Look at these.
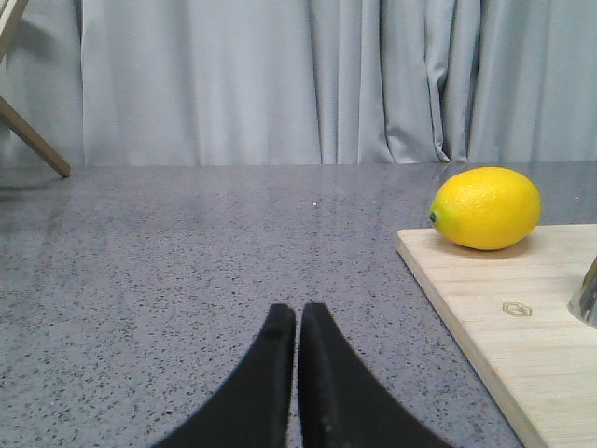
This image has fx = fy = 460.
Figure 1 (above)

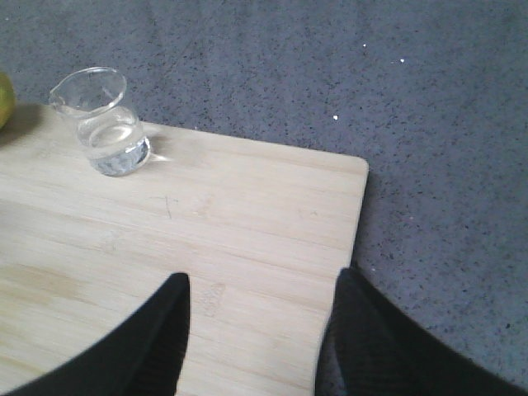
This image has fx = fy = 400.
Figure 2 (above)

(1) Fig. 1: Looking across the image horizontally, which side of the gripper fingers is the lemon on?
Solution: right
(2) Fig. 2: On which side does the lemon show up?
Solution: left
